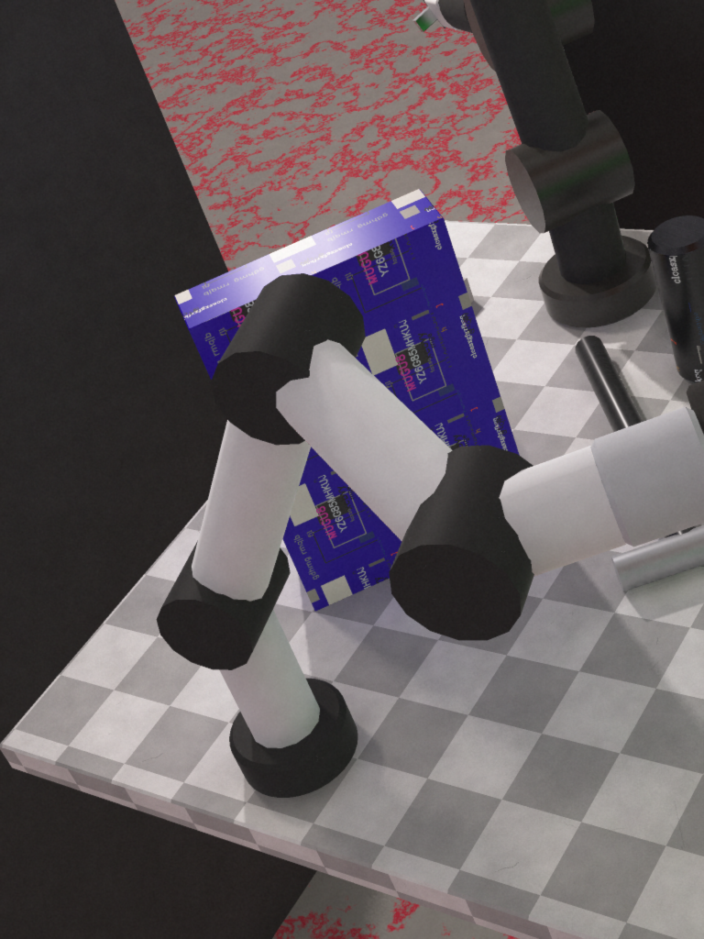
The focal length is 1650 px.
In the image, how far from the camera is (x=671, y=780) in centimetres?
105.5

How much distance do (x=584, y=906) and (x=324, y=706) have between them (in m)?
0.242

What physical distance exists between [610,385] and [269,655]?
420 millimetres

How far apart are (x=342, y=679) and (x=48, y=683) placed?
0.670m

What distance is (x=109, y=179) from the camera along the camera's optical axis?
5.839 feet

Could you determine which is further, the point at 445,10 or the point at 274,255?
the point at 445,10

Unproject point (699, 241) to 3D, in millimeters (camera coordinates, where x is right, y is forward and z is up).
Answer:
(269, 1277, 176)

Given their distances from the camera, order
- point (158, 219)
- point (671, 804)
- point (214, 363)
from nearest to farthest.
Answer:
point (671, 804), point (214, 363), point (158, 219)

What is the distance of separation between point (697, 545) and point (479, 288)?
1.552 feet

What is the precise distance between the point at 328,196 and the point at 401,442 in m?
3.013

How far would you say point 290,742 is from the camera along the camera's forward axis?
1.133 meters

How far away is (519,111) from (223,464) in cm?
55.4

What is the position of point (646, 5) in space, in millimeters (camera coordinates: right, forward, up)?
(306, 1714, 482)

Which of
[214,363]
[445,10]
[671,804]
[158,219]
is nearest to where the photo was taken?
[671,804]

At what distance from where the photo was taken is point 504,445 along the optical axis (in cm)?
125.3

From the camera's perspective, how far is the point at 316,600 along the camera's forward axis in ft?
4.204

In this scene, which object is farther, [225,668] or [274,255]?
[274,255]

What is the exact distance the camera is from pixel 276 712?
3.658 feet

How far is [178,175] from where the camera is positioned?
1.866 meters

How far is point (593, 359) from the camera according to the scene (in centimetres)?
138.7

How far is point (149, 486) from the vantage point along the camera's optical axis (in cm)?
189.4

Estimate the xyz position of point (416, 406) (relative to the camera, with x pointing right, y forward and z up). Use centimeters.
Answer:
(4.8, 121.2, 4.6)

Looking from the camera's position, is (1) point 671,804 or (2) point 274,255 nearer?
(1) point 671,804
